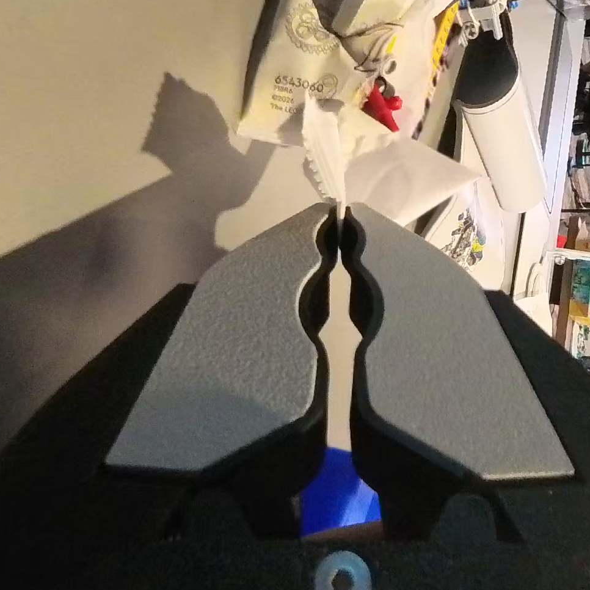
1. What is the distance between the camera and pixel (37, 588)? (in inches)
roughly 2.3 inches
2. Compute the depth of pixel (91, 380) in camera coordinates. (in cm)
roughly 8.1 centimetres
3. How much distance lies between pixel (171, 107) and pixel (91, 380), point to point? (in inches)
roughly 3.7 inches
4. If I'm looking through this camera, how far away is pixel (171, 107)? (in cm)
roughly 14.5 centimetres
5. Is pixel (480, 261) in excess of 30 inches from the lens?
no
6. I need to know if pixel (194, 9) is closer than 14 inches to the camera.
yes
